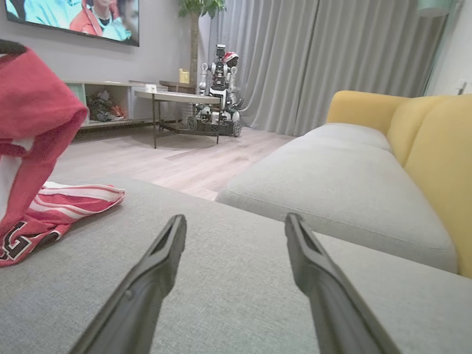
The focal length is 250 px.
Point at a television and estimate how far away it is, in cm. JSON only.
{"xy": [103, 19], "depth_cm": 214.0}
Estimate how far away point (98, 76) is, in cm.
229.0
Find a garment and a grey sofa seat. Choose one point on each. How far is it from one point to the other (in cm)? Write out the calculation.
Garment: at (52, 13), depth ≈ 177.6 cm
Grey sofa seat: at (7, 313), depth ≈ 20.8 cm
Difference in the image plane ≈ 175.6 cm
Depth difference = 177.6 - 20.8 = 156.8 cm
Total distance = √(difference in the image plane² + depth difference²) = √(175.6² + 156.8²) = 235.4 cm
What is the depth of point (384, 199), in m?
0.62
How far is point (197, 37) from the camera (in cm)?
315.4
